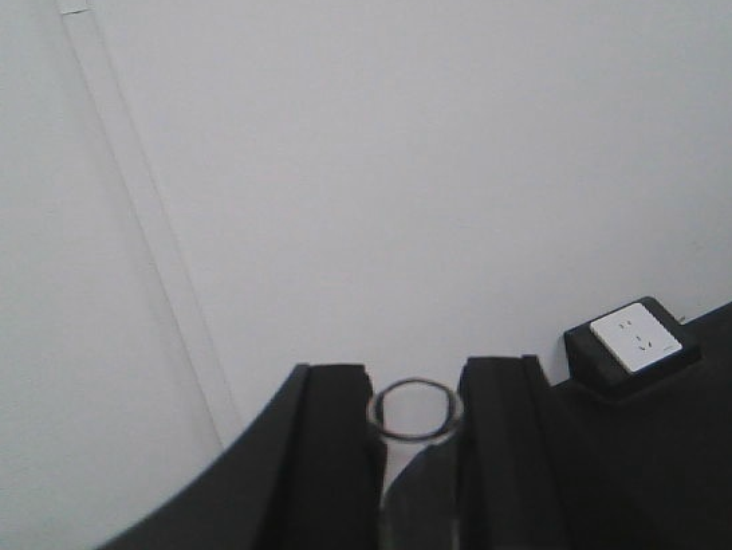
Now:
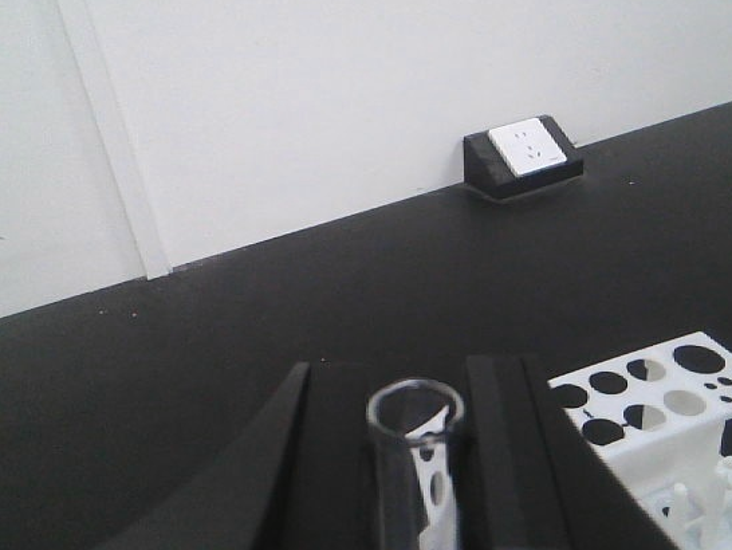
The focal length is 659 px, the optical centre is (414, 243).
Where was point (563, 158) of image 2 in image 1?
[678, 347]
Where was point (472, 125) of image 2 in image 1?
[571, 319]
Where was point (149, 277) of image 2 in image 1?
hidden
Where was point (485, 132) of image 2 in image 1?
[587, 324]
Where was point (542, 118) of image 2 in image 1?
[645, 302]
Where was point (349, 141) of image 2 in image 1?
[446, 356]
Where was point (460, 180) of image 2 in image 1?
[566, 378]
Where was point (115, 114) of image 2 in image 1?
[217, 371]
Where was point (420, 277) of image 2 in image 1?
hidden
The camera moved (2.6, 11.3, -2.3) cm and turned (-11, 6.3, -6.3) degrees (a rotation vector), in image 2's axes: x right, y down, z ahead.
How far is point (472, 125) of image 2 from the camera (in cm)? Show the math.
Same point in image 1: (571, 319)
Lens distortion: small
Corrected for the turn = (571, 319) rotated by (11, -6.3, 6.3) degrees = (493, 204)
Shift in y = 204 - 125 = 79 px
Pixels from centre = 204 - 243 = -39 px
Depth = (focal length * move down - pixels from centre * move ahead) / shift = (659 * 11.3 - (-39) * (-2.3)) / 79 = (7446.7 - 89.7) / 79 = 7357 / 79 = 93.1 cm
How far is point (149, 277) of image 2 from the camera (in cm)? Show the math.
Same point in image 1: hidden, so can't triangulate
Depth by eye: about 78.9 cm
